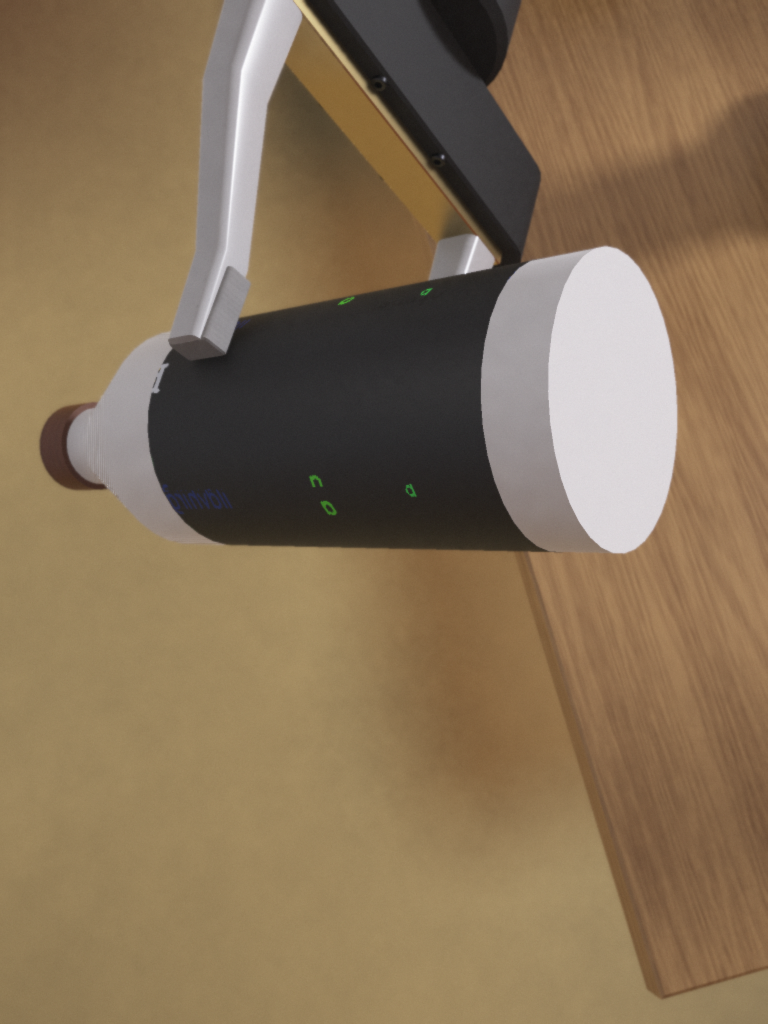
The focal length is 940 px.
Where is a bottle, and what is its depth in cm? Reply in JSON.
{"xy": [401, 419], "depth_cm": 19.9}
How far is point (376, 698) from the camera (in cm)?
138.0
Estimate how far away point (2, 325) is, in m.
1.56
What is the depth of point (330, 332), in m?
0.22
